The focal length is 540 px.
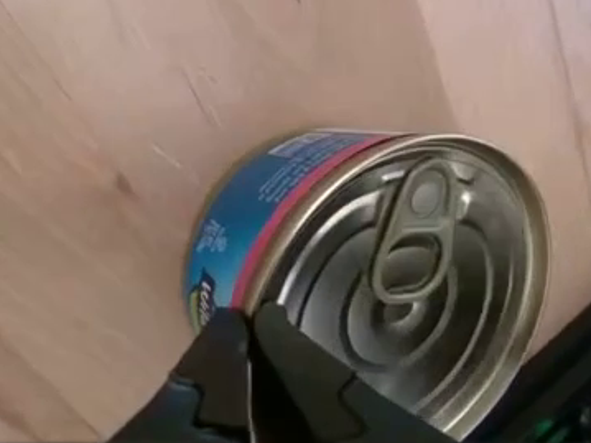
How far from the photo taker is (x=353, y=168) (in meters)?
0.113

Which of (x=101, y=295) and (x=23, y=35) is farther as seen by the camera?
(x=101, y=295)

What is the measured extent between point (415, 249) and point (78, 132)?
82 millimetres

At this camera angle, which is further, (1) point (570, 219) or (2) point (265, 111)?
(1) point (570, 219)

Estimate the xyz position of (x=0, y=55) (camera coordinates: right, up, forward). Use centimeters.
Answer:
(-6.1, 3.5, 10.4)

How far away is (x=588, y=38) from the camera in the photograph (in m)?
0.183

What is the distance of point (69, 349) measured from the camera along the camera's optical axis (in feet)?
0.414

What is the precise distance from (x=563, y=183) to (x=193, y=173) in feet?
0.425

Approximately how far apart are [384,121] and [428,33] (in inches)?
1.01

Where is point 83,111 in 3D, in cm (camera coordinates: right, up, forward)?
(-4.7, 2.5, 11.5)

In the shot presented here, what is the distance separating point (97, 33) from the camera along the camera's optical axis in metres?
0.113

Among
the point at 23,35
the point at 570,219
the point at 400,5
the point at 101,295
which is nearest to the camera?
the point at 23,35

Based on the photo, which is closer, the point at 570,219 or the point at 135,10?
the point at 135,10

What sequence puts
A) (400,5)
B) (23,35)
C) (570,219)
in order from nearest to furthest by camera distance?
(23,35) < (400,5) < (570,219)

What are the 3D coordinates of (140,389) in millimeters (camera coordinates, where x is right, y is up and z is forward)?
(-41, -45, 138)

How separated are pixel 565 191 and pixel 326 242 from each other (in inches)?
4.52

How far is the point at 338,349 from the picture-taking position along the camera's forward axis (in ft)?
0.412

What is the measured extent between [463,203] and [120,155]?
8.1 cm

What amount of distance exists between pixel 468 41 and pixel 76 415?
0.148 m

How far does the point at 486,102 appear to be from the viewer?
170mm

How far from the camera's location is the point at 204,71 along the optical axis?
126 millimetres

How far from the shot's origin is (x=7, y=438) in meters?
0.124

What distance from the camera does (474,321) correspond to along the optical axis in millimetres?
145
